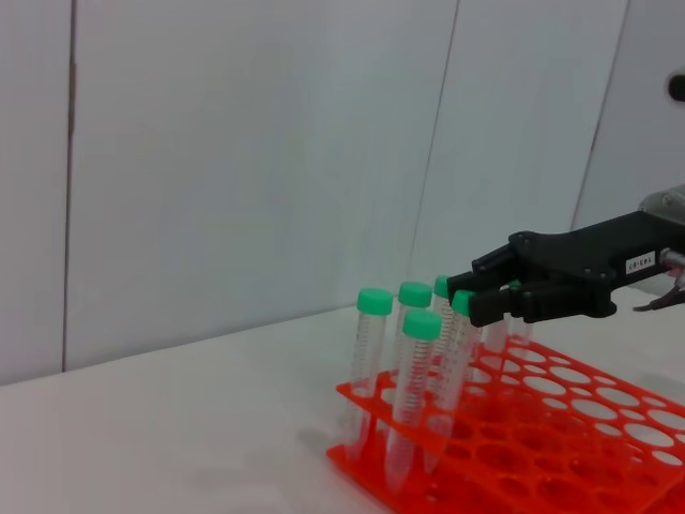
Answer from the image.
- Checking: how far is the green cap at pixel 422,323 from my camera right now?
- It's roughly 346 mm from the lens.
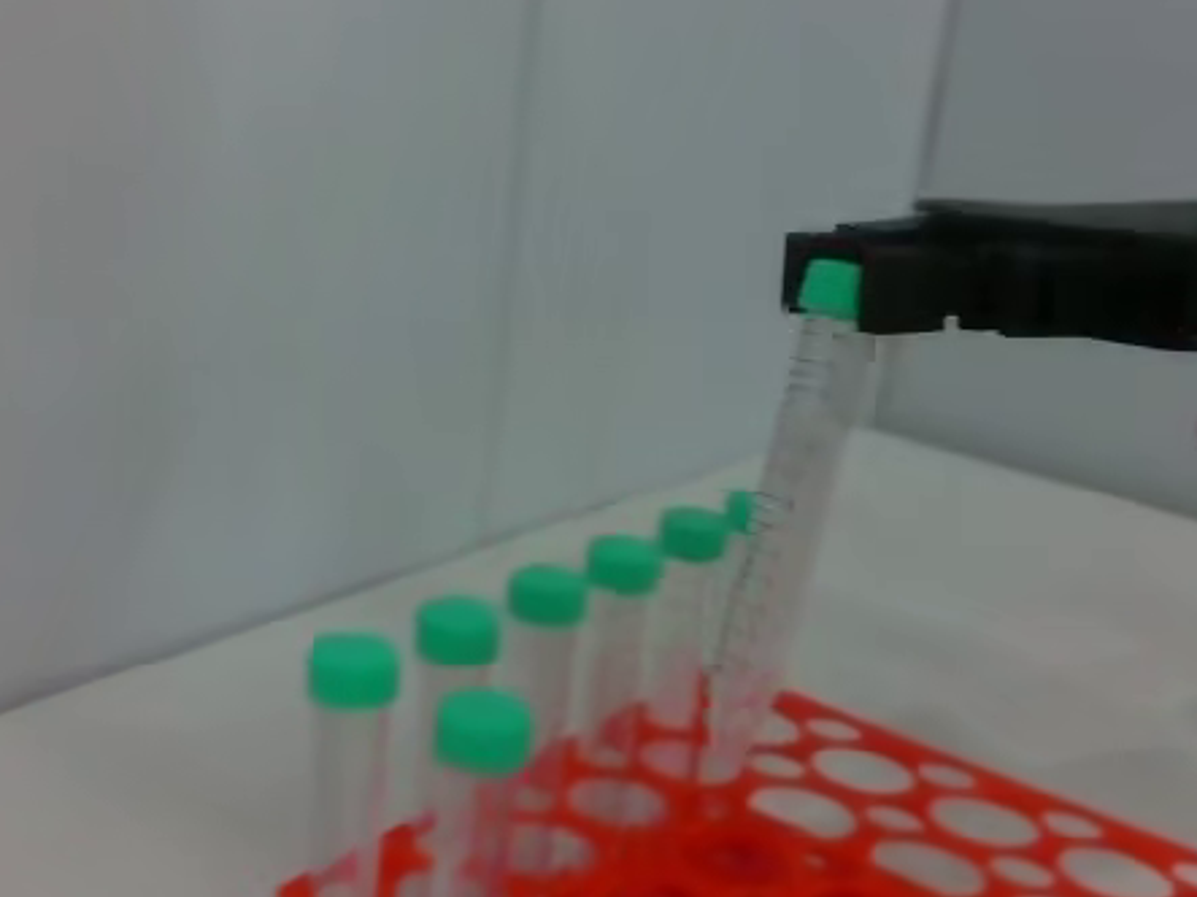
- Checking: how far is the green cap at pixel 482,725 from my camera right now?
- It's roughly 344 mm from the lens.
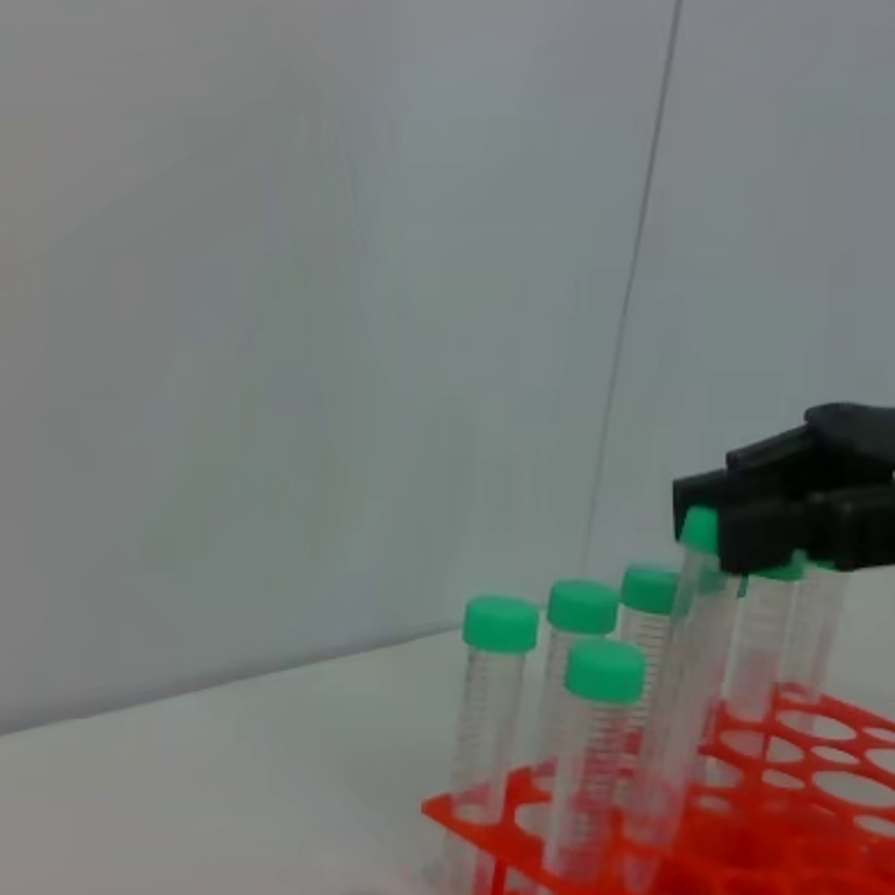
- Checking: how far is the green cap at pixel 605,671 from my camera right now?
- It's roughly 359 mm from the lens.
